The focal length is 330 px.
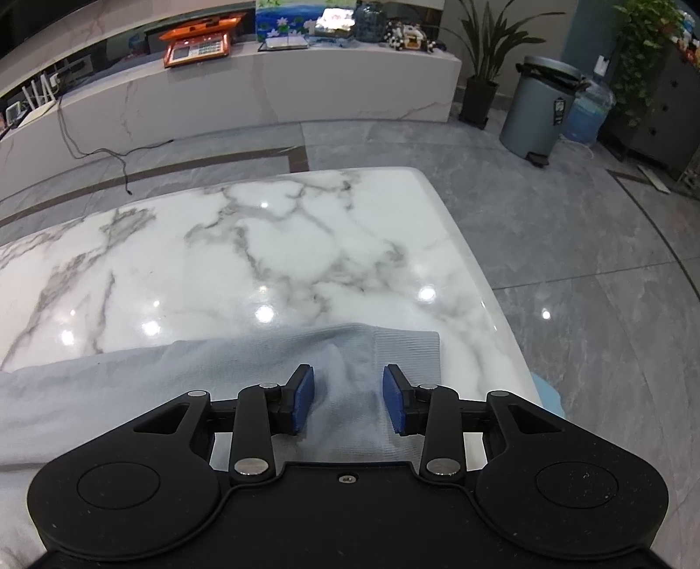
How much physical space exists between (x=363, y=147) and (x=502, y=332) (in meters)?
1.029

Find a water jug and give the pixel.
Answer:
(588, 109)

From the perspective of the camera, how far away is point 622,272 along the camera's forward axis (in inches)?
33.48

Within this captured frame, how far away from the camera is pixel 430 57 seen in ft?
3.266

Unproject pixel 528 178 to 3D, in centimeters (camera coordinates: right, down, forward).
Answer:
(69.6, -45.3, 108.5)

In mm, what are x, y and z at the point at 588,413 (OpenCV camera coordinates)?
(555, 276, 577)

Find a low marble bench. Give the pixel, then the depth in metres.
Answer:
[262, 91], 1.012 metres

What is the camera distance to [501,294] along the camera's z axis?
0.750 metres

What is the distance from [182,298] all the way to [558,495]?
0.220 m

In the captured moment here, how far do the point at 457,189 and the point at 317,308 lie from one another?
3.034 ft

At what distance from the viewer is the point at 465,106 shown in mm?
1257

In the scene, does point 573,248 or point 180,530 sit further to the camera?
point 573,248

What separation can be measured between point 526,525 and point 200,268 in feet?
0.751

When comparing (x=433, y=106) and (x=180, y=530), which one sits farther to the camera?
(x=433, y=106)

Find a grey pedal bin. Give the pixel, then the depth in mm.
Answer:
[540, 114], 997 mm

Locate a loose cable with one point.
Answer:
[109, 153]

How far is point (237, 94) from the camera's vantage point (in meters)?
0.993

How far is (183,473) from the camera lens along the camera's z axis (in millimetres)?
50

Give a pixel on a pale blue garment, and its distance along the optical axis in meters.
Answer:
[153, 381], 0.137 meters

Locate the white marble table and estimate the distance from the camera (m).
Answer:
[271,244], 0.230 m

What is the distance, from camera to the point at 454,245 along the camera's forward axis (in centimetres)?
24.4

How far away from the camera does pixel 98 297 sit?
193 mm

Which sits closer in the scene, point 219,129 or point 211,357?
point 211,357
